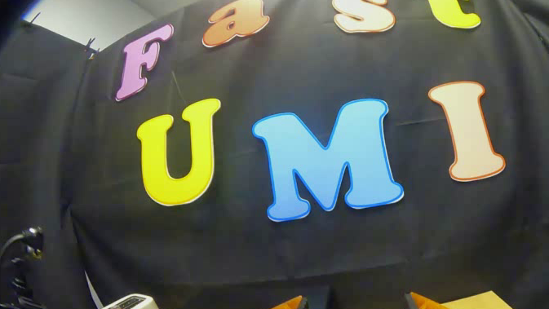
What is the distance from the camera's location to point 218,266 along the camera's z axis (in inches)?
26.61

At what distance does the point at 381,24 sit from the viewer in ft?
2.08

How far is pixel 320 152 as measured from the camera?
0.62m

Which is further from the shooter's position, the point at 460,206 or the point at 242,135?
the point at 242,135

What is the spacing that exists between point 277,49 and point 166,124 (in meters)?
0.41

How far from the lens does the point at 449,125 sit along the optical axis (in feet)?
1.76

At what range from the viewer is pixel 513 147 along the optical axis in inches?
18.47

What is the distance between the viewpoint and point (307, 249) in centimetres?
61.0

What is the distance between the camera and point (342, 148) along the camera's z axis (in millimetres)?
609

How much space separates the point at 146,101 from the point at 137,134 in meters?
0.13

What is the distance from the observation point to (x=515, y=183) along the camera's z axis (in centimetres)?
45.8

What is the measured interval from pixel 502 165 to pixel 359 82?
45.1 centimetres

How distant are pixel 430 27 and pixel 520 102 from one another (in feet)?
1.19

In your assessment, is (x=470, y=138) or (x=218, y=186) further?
(x=218, y=186)

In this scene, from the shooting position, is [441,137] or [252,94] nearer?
[441,137]

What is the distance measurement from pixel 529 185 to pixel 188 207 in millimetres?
960

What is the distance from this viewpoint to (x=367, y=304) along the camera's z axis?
545 millimetres

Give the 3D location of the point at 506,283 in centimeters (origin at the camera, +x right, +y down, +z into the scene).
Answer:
(62.6, 40.0, 41.8)

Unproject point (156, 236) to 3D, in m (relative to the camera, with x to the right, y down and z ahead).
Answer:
(-0.391, 0.267, 0.730)

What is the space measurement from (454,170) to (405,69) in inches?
12.88

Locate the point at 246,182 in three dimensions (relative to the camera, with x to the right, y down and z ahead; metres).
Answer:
(-0.073, 0.079, 0.673)
